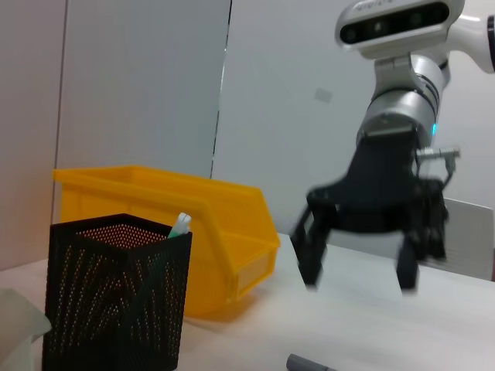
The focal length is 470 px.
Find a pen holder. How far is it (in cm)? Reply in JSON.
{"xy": [117, 278], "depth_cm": 30.2}
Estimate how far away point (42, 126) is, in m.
0.545
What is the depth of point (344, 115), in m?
0.870
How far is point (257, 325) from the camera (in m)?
0.472
